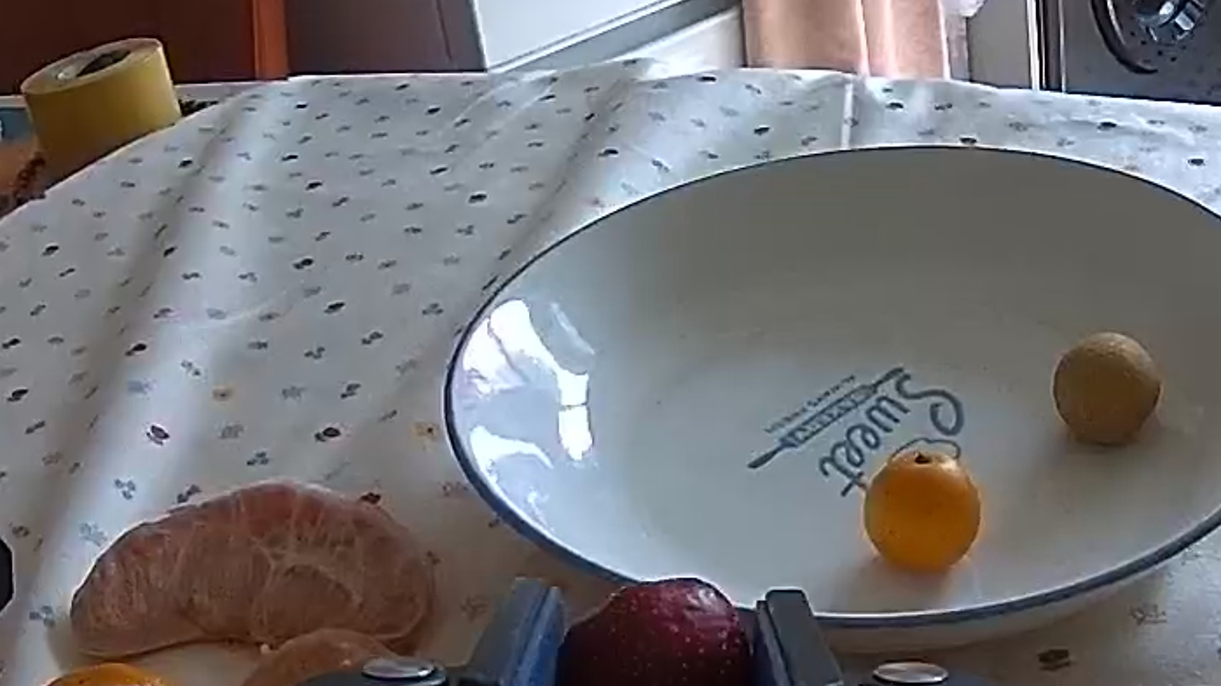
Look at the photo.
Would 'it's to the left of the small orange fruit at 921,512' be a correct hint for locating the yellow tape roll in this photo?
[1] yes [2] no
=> 1
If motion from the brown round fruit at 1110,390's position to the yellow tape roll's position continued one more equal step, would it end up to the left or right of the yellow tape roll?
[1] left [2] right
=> 1
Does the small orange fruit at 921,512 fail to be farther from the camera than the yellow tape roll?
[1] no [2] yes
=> 2
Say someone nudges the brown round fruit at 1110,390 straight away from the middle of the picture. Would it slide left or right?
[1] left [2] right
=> 2
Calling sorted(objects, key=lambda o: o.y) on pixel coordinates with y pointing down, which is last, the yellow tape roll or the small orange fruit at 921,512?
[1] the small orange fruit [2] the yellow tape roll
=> 1
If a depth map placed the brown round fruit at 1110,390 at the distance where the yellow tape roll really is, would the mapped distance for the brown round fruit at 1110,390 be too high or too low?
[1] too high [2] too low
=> 1
